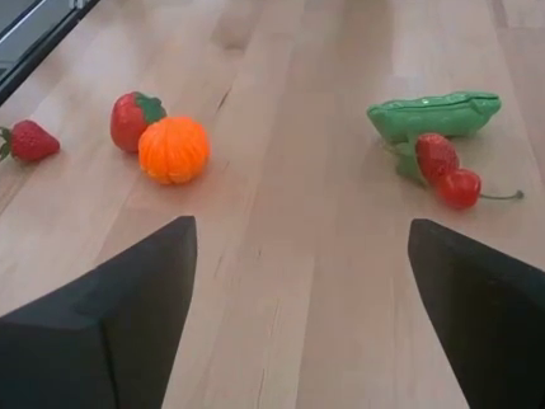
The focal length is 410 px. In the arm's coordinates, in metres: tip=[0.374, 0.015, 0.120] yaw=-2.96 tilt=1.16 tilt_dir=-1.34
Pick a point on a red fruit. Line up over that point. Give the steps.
Red fruit: at (137, 112)
Spot straight below the gripper: below the picture
Offset right in the picture ~ -0.117 m
Offset up in the picture ~ 0.196 m
Picture right, in the arm's axes = (cos(yaw), sin(yaw)) = (cos(-2.96), sin(-2.96)) = (-0.984, -0.181)
Picture up, in the arm's axes = (-sin(yaw), cos(yaw)) = (0.181, -0.984)
Move = offset right * picture right + offset up * picture up = -0.117 * (-0.984, -0.181) + 0.196 * (0.181, -0.984) = (0.151, -0.172) m
Target = tip + move = (0.374, 0.015) + (0.151, -0.172) = (0.525, -0.157) m
Distance to move = sqrt(0.151**2 + (-0.172)**2) = 0.229 m
Lined up to begin with (within 0.02 m)? 0.229 >= 0.02, so no
